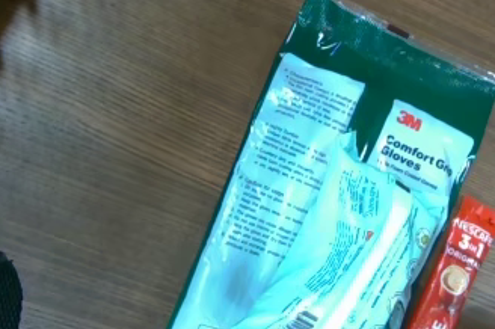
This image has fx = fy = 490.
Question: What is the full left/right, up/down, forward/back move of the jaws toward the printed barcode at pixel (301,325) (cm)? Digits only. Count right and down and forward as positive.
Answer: +0.3, +13.0, +9.8

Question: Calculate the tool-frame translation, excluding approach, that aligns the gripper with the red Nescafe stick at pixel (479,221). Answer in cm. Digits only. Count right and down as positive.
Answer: +11.4, +12.6

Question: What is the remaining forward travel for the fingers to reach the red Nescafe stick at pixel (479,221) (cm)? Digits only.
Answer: 17.2

